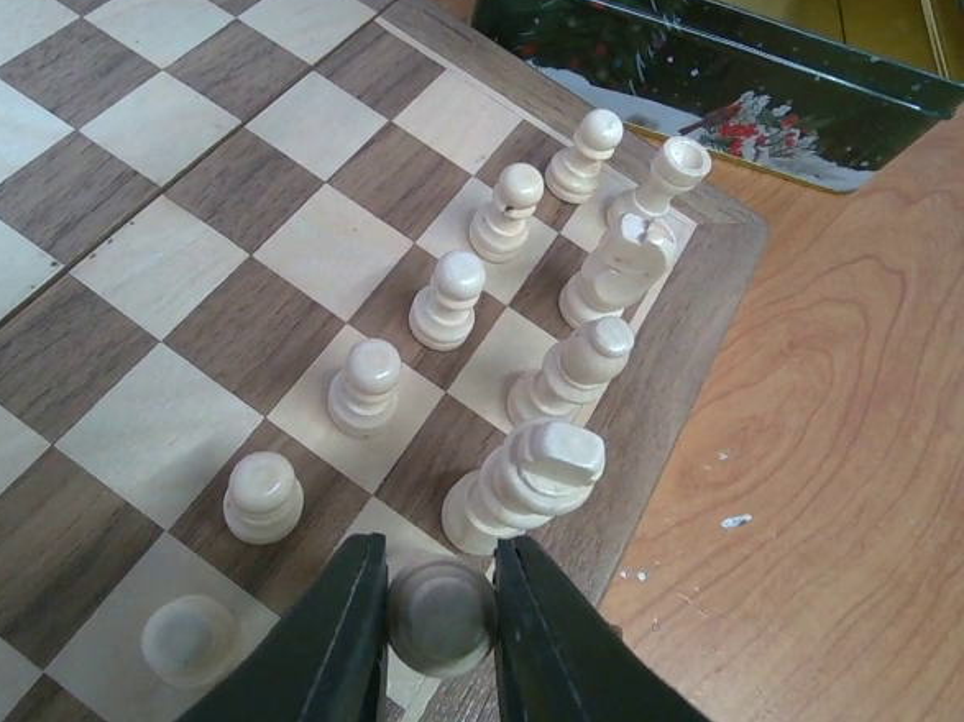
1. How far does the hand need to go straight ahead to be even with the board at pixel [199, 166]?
9.9 centimetres
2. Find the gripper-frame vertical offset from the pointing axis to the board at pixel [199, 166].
Up 4.4 centimetres
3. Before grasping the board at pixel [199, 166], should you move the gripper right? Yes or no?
No
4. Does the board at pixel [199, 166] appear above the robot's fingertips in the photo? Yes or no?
Yes
